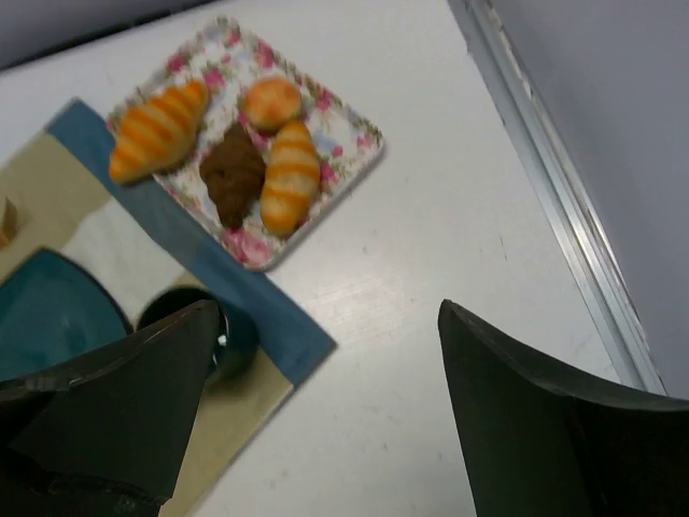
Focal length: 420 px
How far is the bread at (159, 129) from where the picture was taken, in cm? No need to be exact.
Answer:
It's about 46cm away.
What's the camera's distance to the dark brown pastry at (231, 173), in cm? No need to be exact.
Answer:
44cm or so.
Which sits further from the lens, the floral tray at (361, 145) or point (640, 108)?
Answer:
Farther: the floral tray at (361, 145)
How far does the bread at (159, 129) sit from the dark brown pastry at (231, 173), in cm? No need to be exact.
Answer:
About 10cm apart.
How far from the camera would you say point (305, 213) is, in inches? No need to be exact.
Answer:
About 18in.
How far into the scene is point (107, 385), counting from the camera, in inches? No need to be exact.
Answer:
It's about 3in away.
